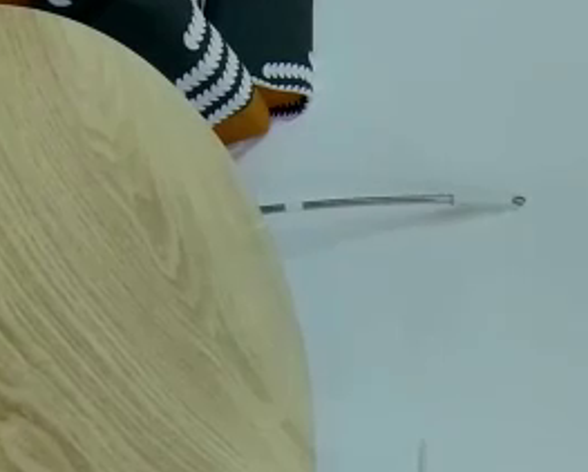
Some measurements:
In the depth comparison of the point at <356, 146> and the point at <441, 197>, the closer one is the point at <441, 197>.
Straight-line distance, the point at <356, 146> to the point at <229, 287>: 62 cm.
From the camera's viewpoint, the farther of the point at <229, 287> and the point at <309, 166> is the point at <309, 166>.
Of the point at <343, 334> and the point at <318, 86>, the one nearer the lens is the point at <343, 334>.
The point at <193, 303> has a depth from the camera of 30 cm.
